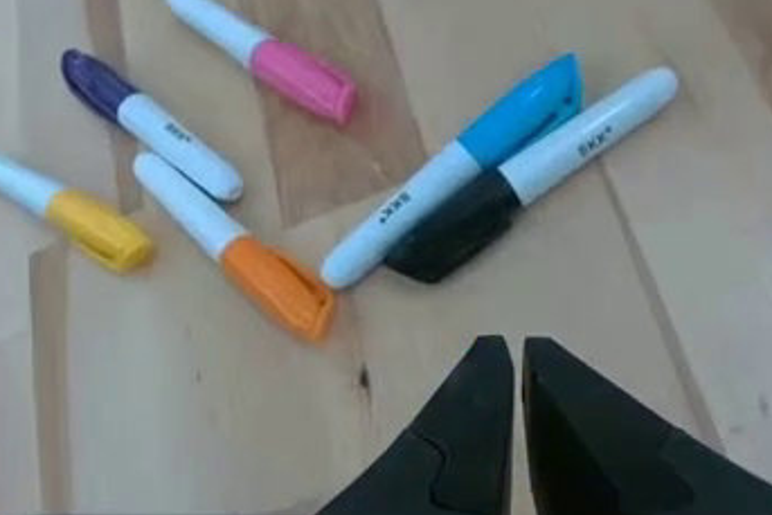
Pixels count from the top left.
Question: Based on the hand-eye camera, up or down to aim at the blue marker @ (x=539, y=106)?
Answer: Up

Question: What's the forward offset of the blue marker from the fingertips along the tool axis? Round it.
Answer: Roughly 9 centimetres

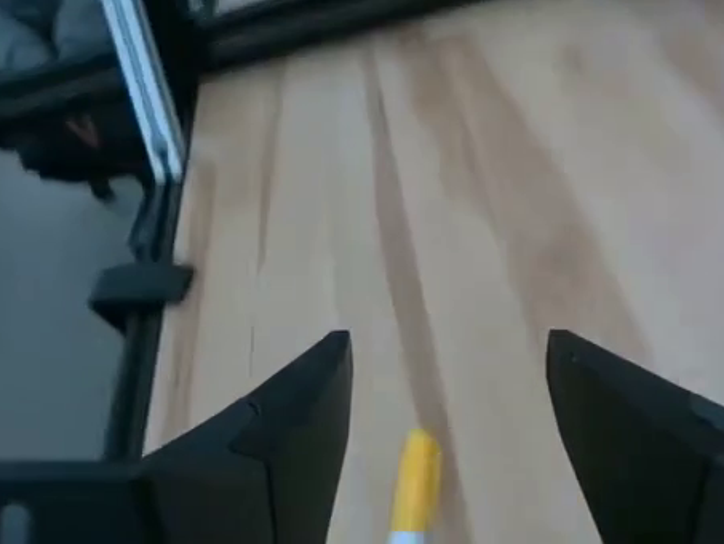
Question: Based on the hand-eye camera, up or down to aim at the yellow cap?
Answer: Down

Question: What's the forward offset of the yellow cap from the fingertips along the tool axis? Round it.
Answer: Roughly 6 centimetres

